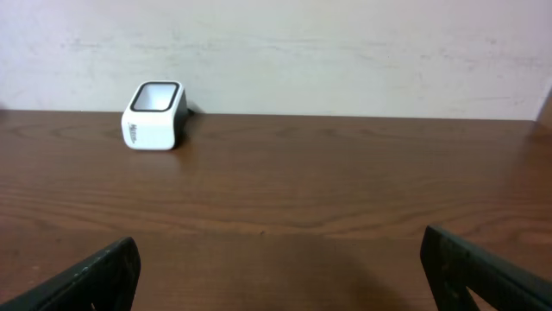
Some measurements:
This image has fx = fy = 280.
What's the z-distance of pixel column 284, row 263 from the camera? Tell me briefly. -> It's 11.3 inches away.
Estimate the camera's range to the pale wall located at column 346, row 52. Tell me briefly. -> Depth: 21.1 inches.
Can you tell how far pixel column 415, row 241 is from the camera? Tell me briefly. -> Close to 12.4 inches.
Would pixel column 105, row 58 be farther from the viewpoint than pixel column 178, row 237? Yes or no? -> yes
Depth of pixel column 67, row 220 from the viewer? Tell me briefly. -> Depth: 13.2 inches.
